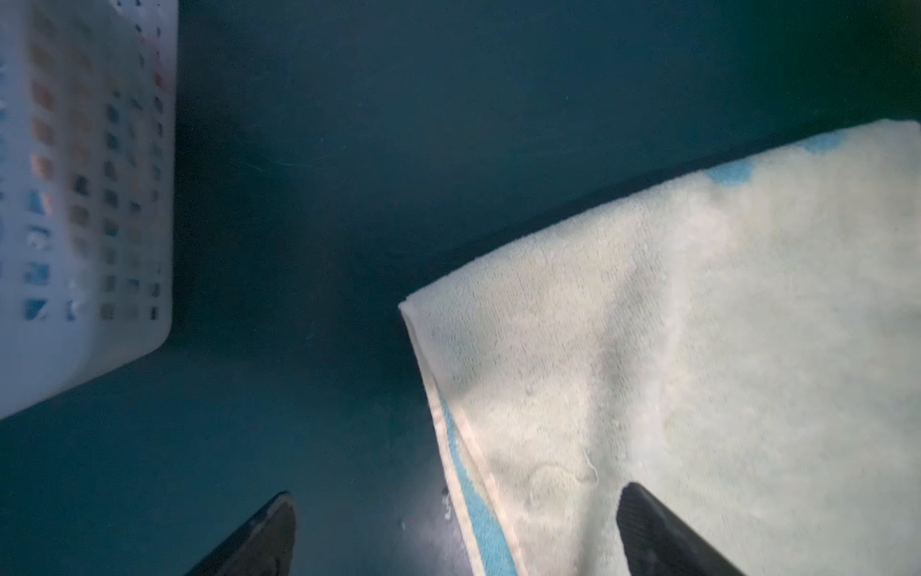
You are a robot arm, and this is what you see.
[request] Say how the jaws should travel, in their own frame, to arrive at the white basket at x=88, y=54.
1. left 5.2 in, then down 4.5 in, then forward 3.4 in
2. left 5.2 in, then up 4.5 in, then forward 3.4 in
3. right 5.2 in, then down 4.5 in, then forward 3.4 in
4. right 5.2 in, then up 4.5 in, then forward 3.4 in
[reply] 2
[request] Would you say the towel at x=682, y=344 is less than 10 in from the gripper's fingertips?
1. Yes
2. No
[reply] 1
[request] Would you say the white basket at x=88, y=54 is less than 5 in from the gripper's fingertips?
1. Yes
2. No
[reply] 2
